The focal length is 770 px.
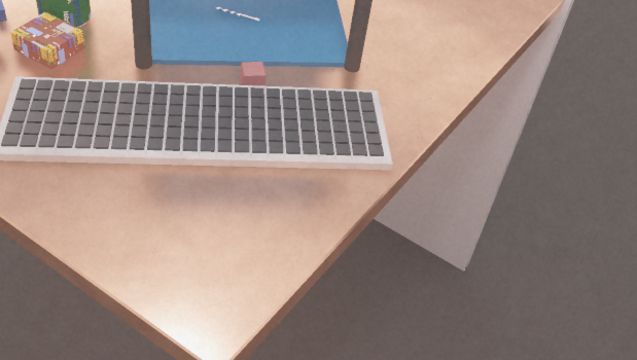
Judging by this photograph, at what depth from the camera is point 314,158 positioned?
0.853m

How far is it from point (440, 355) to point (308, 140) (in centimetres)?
80.2

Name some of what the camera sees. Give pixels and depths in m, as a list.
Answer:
- keyboard [191, 124]: 0.865 m
- block [253, 73]: 0.926 m

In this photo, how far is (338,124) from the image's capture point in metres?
0.893

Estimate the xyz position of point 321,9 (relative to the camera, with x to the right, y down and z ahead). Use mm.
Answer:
(4, -241, 1076)

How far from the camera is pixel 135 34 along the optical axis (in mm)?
915

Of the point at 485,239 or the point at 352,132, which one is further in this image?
the point at 485,239

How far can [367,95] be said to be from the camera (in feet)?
3.076

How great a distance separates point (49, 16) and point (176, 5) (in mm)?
170

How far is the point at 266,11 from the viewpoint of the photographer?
105.7cm

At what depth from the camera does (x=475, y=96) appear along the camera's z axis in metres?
0.992

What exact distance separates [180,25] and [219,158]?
0.263 meters

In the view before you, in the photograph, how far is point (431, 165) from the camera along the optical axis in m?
1.555

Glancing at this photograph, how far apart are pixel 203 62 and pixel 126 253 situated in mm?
312

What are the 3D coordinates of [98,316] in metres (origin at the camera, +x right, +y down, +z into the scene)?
(-0.428, 0.265, 1.495)

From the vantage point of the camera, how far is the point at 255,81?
0.933 meters
